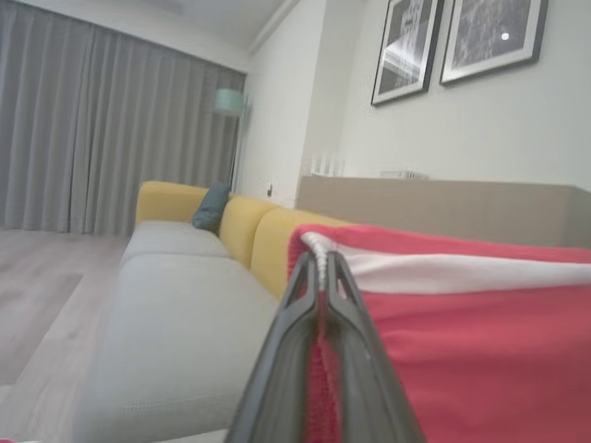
> Need depth of point (530, 100) from the camera.
a: 1.9 m
b: 1.0 m
b
> Tell me whether point (449, 94) is closer to the camera than point (355, 146).
a: Yes
b: No
a
> How far is it from point (355, 146) over to point (425, 77)?
a: 2.9 m
b: 1.7 m
c: 1.0 m
d: 0.6 m
d
> Looking at this photo, what's the depth of point (54, 280)?
a: 1.9 m
b: 0.9 m
a
> Is point (425, 77) out past 0.7 m from the camera?
a: No
b: Yes
b
> Please report the distance between the lens and point (127, 72).
a: 3.3 m
b: 1.8 m
a
> Less than 2 m between the lens and point (172, 152)?
a: No
b: Yes
a
